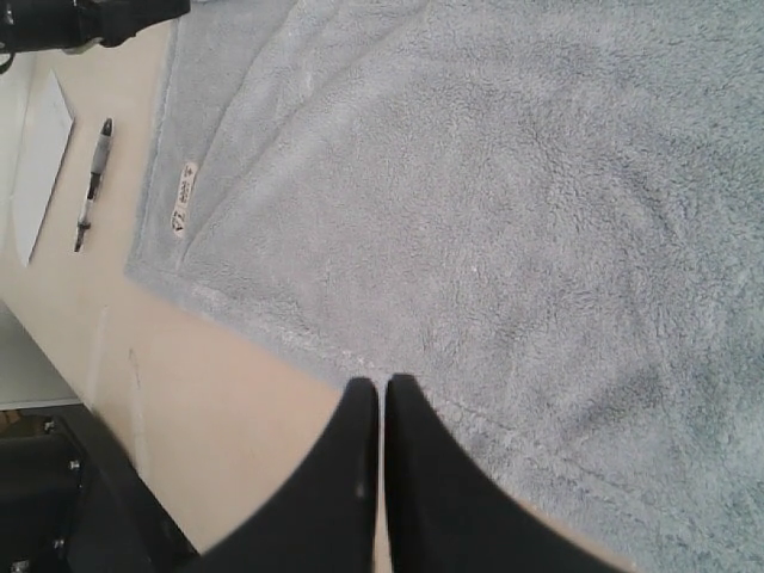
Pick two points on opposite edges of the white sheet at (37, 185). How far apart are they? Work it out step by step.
Actual span ≈ 22.1 cm
Edge pixels: (23, 263), (57, 80)
Span in pixels = sqrt((57 - 23)^2 + (263 - 80)^2) = 186 px
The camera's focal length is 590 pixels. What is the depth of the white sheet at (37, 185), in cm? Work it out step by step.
Distance = focal length * actual span / span in pixels = 590 * 22.1 / 186 = 70.1 cm
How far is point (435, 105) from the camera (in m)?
0.28
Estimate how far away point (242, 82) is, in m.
0.40
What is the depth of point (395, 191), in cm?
28.9
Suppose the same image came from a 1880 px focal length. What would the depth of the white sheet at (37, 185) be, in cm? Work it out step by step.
Distance = focal length * actual span / span in pixels = 1880 * 22.1 / 186 = 223.4 cm
